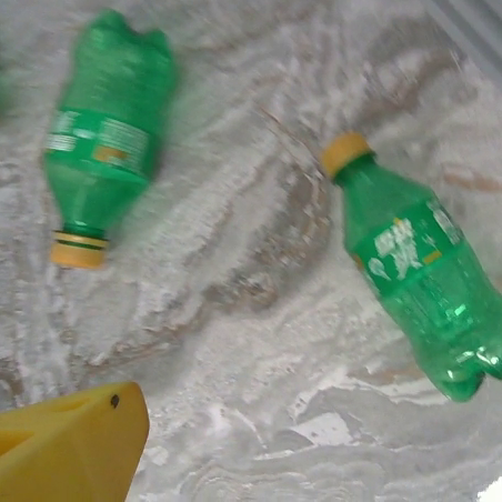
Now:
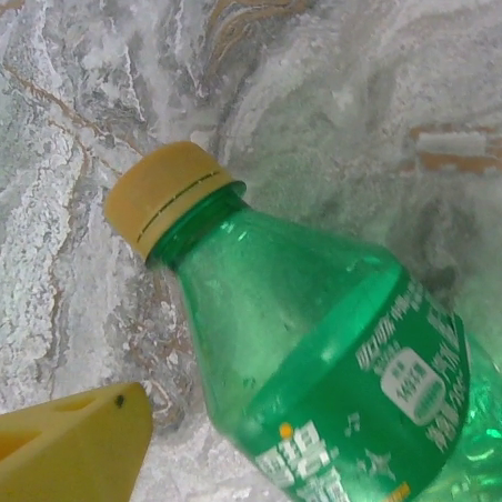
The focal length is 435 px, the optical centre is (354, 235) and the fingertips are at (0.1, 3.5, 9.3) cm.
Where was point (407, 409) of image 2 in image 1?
[442, 226]
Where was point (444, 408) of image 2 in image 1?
[455, 235]
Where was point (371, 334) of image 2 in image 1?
[430, 200]
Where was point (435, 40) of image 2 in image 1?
[458, 133]
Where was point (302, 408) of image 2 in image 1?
[404, 213]
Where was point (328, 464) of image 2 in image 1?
[410, 237]
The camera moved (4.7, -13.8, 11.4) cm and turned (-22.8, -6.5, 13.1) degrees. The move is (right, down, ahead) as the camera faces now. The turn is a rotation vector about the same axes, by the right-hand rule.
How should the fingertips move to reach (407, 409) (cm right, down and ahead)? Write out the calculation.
Match in image 1: (442, 226)
Lens distortion: small
With the camera's turn undone = (442, 226) rotated by (22.8, 6.5, -13.1) degrees = (481, 10)
Shift in y = 10 - 409 = -399 px
Pixels from centre = 10 - 235 = -225 px
Depth = (focal length × move down - pixels from centre × move ahead) / shift = (435 × (-13.8) - (-225) × 11.4) / (-399) = (-6003 - (-2565)) / (-399) = -3438 / (-399) = 8.6 cm
Right of the camera = (x - centre x) × depth / focal length = (407 - 354) × 8.6 / 435 = 1.0 cm
Down from the camera = (y - centre y) × depth / focal length = (409 - 235) × 8.6 / 435 = 3.4 cm
From the fingertips = (right, down, depth) - fingertips = (1.0, 3.4, 8.6) - (0.1, 3.5, 9.3) = (0.9, -0.1, -0.7) cm
Between the fingers? yes
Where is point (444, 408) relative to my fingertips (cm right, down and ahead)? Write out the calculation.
Match in image 1: (455, 235)
Lens distortion: small
With the camera's turn undone = (455, 235) rotated by (22.8, 6.5, -13.1) degrees = (497, 17)
Shift in y = 17 - 408 = -391 px
Pixels from centre = 17 - 235 = -218 px
Depth = (focal length × move down - pixels from centre × move ahead) / shift = (435 × (-13.8) - (-218) × 11.4) / (-391) = (-6003 - (-2485.2)) / (-391) = -3517.8 / (-391) = 9.0 cm
Right of the camera = (x - centre x) × depth / focal length = (444 - 354) × 9.0 / 435 = 1.9 cm
Down from the camera = (y - centre y) × depth / focal length = (408 - 235) × 9.0 / 435 = 3.6 cm
From the fingertips = (right, down, depth) - fingertips = (1.9, 3.6, 9.0) - (0.1, 3.5, 9.3) = (1.8, 0.1, -0.3) cm
Between the fingers? yes
